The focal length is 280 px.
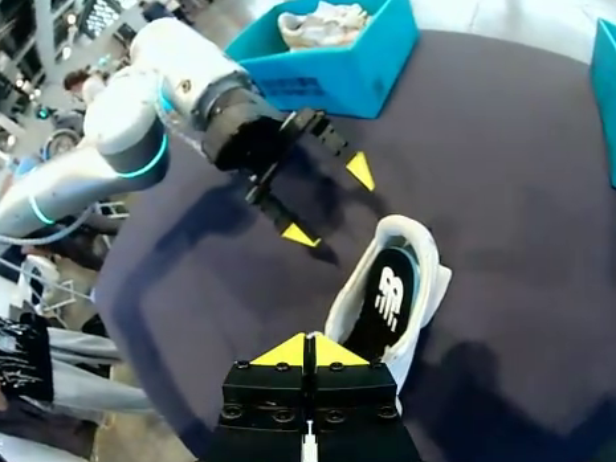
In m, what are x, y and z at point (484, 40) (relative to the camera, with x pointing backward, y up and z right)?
(-0.403, 0.411, 0.376)

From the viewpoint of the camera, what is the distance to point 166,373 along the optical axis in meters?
0.408

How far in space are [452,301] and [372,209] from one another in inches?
6.29

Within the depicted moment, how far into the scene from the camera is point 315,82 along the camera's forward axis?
1.357 feet

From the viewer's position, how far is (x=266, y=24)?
57.4 cm

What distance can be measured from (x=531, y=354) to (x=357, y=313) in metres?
0.212

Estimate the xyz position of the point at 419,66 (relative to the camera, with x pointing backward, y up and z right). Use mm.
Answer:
(-443, 319, 214)

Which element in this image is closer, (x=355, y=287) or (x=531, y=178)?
(x=355, y=287)

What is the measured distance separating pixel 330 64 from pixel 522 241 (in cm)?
35.5

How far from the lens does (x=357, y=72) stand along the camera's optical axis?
1.155ft

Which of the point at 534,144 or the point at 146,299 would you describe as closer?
the point at 534,144

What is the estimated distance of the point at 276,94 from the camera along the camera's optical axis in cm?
49.6

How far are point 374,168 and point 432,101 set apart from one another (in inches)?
6.60

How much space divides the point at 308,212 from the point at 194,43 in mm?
289

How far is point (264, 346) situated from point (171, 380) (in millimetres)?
213

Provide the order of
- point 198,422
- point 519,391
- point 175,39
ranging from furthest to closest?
point 198,422
point 175,39
point 519,391

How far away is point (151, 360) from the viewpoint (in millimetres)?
435

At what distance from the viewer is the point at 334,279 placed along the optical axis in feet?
1.158

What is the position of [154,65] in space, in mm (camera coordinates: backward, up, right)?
(-261, 204, -189)

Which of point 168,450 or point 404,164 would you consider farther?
point 168,450

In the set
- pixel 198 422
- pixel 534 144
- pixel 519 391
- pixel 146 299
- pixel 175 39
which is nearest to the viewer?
pixel 519 391

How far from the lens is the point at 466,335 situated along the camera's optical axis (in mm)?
257

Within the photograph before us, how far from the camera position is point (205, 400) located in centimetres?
35.6
